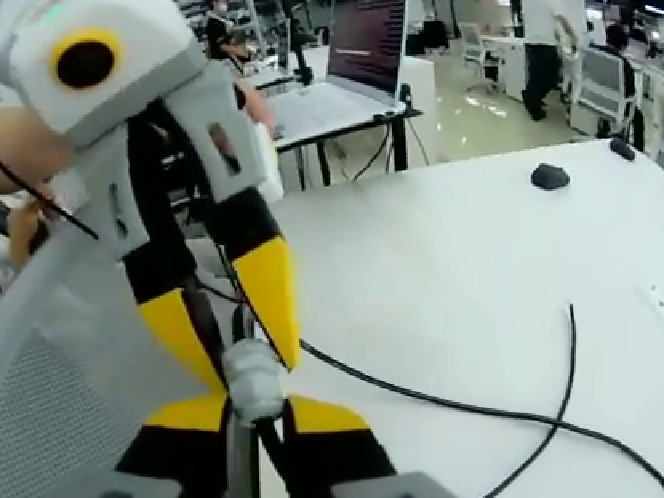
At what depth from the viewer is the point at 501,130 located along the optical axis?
270.7 cm

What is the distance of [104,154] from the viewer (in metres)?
0.12

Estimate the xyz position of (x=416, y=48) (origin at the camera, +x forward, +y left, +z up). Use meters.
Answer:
(4.359, -1.425, 2.959)

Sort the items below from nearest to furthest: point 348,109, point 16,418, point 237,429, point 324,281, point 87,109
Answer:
point 87,109
point 16,418
point 237,429
point 324,281
point 348,109

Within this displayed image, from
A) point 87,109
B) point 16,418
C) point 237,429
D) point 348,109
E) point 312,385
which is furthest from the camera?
point 348,109

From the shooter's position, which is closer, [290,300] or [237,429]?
[290,300]

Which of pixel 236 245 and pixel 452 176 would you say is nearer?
pixel 236 245

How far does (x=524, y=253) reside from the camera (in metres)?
0.45

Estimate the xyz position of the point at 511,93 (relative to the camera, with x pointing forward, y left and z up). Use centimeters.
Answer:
(336.8, -226.6, 181.2)

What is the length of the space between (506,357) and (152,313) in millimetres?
353

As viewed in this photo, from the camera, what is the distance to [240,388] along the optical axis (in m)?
0.11

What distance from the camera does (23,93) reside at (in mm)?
75

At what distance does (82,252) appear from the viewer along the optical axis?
0.24 m

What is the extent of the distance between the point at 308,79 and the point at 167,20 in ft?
3.71

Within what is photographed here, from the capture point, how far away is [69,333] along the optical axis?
20.0 centimetres

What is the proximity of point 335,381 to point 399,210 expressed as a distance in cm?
32.9

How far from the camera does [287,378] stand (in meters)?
0.34

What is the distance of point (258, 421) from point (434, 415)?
248 millimetres

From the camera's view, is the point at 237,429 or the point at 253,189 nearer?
the point at 253,189

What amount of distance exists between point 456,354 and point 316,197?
40.0 cm

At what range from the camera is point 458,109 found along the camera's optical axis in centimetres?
320.9

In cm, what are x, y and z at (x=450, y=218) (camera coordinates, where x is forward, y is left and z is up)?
(53.4, -19.8, 4.9)

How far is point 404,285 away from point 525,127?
10.450ft
